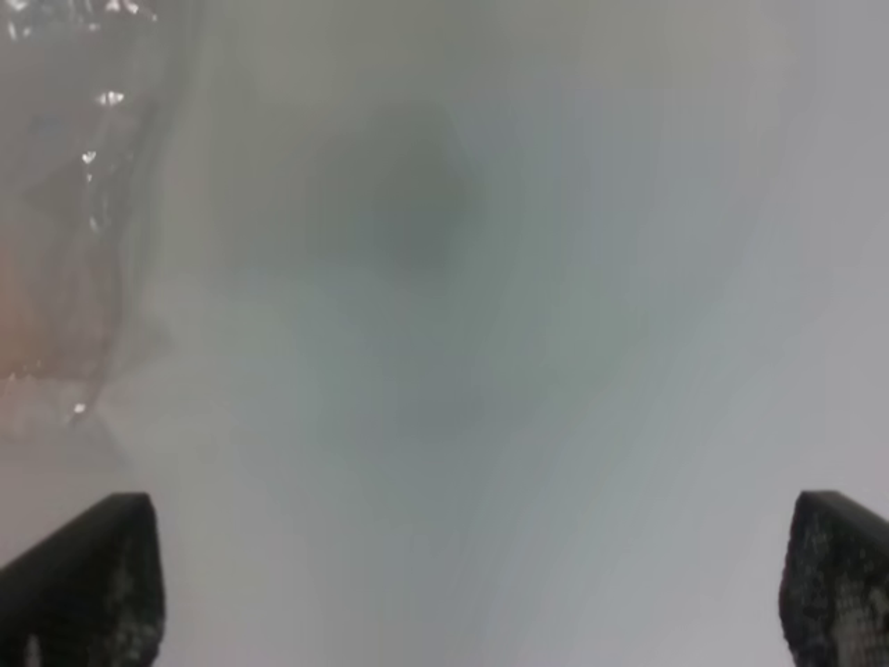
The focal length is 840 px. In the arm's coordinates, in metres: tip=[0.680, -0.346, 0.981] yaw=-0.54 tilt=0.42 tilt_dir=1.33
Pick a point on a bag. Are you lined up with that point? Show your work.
Bag: pixel (70, 209)
Where the gripper would land: (506, 411)
Offset right in the picture ~ -0.180 m
Offset up in the picture ~ 0.082 m
Picture right, in the arm's axes = (cos(yaw), sin(yaw)) = (cos(-0.54), sin(-0.54)) = (0.858, -0.514)
Picture up, in the arm's axes = (-sin(yaw), cos(yaw)) = (0.514, 0.858)
Move = offset right * picture right + offset up * picture up = -0.180 * (0.858, -0.514) + 0.082 * (0.514, 0.858) = (-0.112, 0.163) m
New position = tip + move = (0.680, -0.346) + (-0.112, 0.163) = (0.568, -0.183) m
Length of the move = sqrt((-0.112)**2 + 0.163**2) = 0.198 m
Lined up (within 0.02 m)? 0.198 >= 0.02, so no
